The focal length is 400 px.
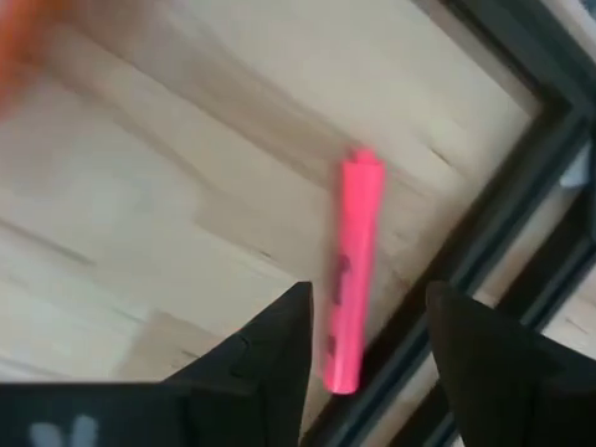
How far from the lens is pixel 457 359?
0.268 ft

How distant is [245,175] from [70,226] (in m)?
0.074

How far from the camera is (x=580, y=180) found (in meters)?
0.190

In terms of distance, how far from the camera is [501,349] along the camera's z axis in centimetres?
6.5

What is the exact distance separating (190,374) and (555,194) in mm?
215

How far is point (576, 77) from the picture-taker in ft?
0.566

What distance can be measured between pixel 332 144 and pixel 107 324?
13.1cm

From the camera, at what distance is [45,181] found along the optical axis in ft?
0.547

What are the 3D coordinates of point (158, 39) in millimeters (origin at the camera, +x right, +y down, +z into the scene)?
(-53, -70, 158)

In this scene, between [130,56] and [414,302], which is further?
[414,302]

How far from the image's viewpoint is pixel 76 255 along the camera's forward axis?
0.583 ft

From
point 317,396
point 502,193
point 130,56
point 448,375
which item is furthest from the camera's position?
point 317,396

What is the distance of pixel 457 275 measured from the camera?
195 mm

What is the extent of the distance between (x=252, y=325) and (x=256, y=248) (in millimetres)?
113

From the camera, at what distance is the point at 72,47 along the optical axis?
0.154 meters

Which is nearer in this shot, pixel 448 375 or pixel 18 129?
pixel 448 375

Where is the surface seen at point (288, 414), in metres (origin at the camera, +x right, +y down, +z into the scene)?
(-0.002, 0.035, 0.074)

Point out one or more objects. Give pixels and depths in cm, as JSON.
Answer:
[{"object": "black frame rail", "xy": [498, 212], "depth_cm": 19.0}]
